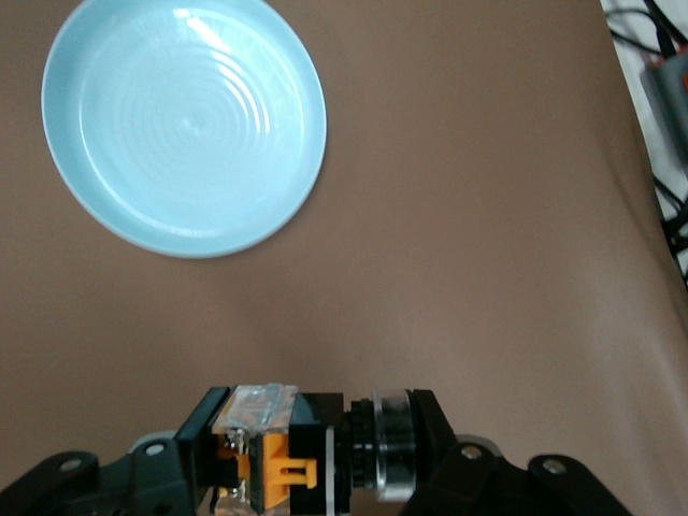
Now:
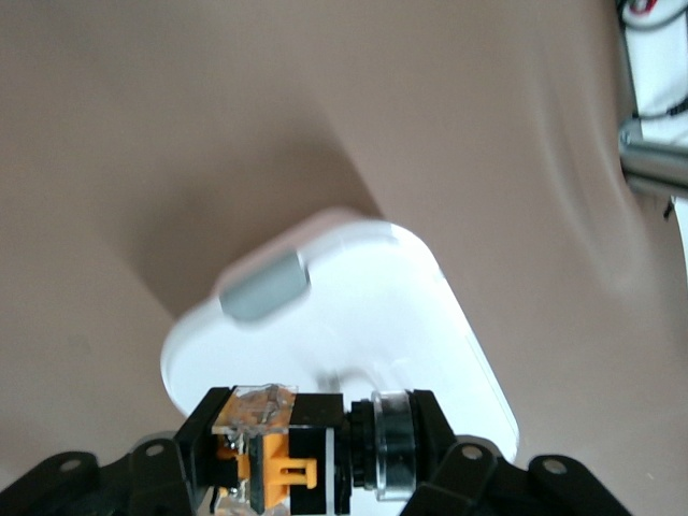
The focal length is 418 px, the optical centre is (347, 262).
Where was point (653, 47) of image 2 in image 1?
out of view
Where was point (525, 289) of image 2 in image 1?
out of view
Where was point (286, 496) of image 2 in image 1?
moved
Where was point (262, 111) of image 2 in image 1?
hidden
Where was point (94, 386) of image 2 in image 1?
out of view
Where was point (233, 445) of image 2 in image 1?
moved
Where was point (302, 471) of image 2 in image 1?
moved
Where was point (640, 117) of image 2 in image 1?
out of view
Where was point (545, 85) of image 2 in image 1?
[638, 423]
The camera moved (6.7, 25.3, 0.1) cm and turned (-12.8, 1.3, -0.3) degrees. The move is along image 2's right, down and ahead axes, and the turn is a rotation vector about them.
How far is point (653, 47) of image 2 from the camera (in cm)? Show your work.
Same point in image 1: out of view, so can't triangulate
Depth by eye ≈ 44.1 cm
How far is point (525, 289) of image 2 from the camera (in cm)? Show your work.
Same point in image 1: out of view, so can't triangulate
Depth by eye ≈ 52.8 cm
